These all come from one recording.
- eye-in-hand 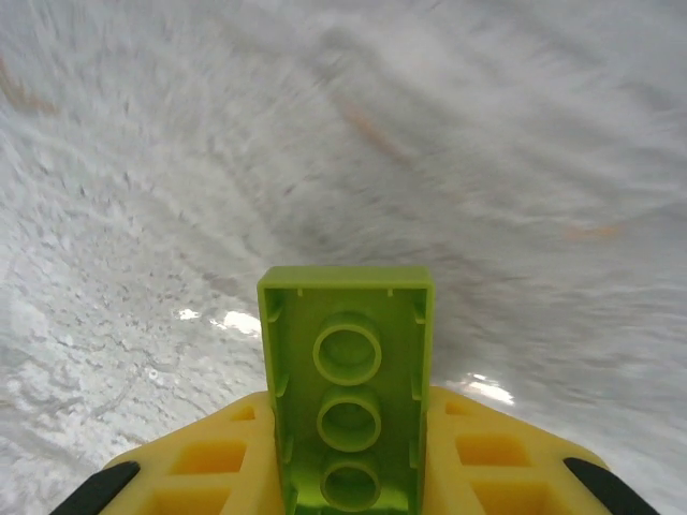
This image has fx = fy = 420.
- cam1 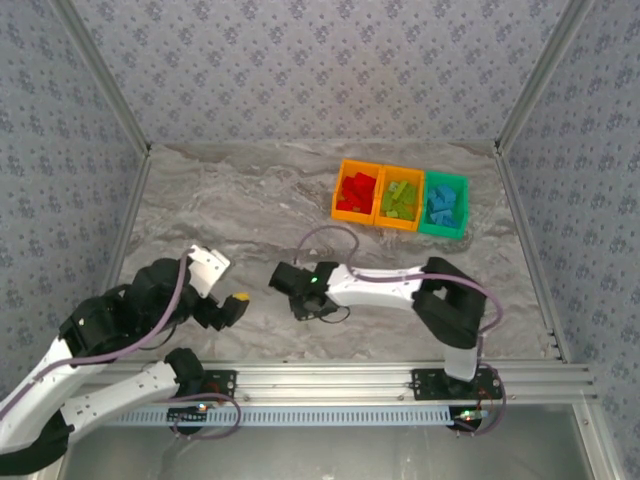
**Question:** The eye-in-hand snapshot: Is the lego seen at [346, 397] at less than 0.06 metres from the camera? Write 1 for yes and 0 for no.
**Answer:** 0

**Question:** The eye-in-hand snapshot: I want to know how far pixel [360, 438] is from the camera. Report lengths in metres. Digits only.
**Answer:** 0.083

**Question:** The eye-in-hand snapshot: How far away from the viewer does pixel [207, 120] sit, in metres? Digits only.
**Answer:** 0.107

